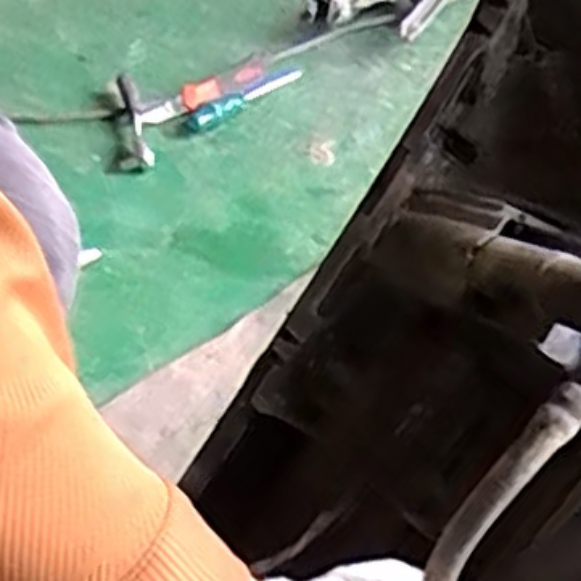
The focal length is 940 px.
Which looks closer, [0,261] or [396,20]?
[0,261]

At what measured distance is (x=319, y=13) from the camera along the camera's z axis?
3.980 ft

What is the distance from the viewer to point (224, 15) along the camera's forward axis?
1.25m

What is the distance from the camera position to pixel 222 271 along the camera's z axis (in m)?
0.94

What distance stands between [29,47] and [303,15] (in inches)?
13.83

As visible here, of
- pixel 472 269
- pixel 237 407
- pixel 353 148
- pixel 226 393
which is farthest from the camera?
pixel 353 148

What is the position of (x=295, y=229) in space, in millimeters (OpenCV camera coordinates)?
(5, -64, 988)

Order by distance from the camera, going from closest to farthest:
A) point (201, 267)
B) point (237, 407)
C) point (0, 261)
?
point (0, 261)
point (237, 407)
point (201, 267)

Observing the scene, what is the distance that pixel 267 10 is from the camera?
1.26 metres

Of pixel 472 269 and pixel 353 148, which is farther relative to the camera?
pixel 353 148

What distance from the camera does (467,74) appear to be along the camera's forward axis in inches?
21.66

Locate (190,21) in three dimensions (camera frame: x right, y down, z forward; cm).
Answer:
(-13.1, -35.4, 123.8)

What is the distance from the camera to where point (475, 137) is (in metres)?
0.56

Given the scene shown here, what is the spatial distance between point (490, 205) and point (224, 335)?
413mm

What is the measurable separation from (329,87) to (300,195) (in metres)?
0.20

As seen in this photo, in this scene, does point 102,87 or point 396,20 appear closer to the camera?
point 102,87

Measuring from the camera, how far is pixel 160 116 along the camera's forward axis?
1.07 m

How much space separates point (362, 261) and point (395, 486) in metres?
0.14

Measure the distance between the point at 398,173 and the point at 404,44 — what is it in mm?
718

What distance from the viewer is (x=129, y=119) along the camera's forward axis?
3.491ft

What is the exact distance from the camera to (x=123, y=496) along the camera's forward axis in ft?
1.21

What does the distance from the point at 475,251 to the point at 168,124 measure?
0.65m

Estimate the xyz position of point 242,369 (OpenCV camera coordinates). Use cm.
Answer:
(-4.4, 7.1, 85.0)
